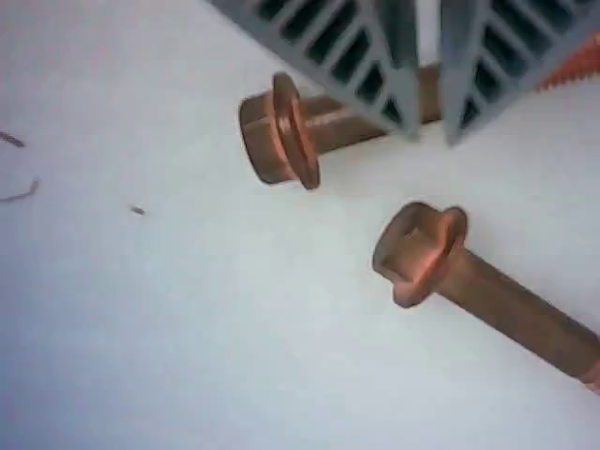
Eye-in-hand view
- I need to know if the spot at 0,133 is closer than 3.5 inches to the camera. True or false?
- false
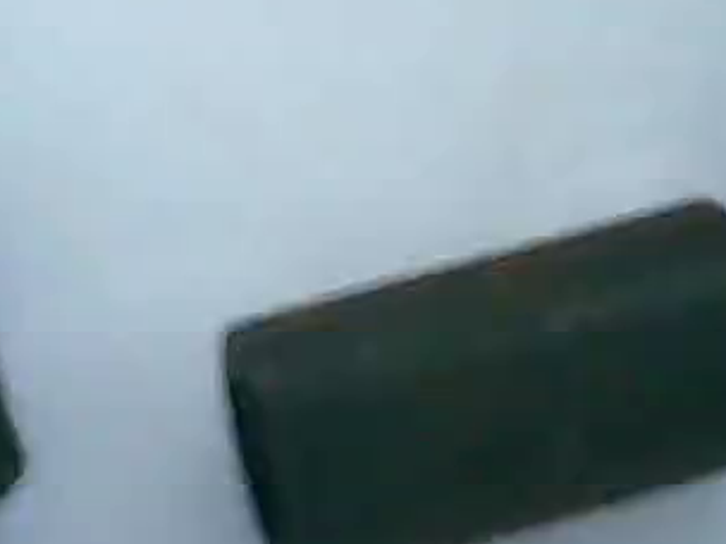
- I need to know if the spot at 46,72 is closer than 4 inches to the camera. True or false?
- false
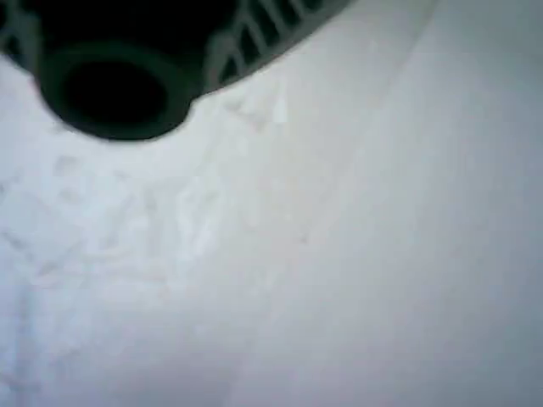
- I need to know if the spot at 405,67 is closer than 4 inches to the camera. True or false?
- false
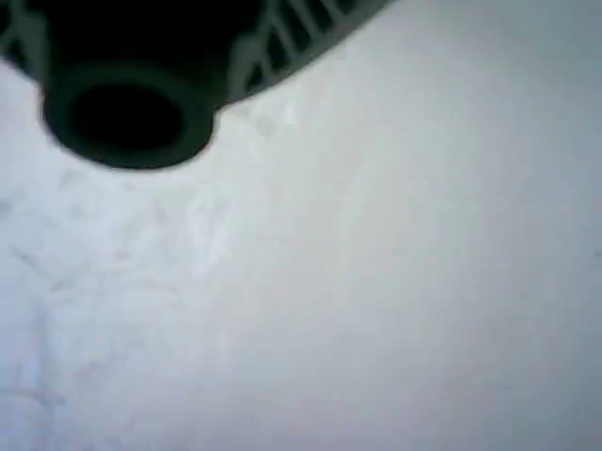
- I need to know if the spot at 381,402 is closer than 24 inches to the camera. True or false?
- true
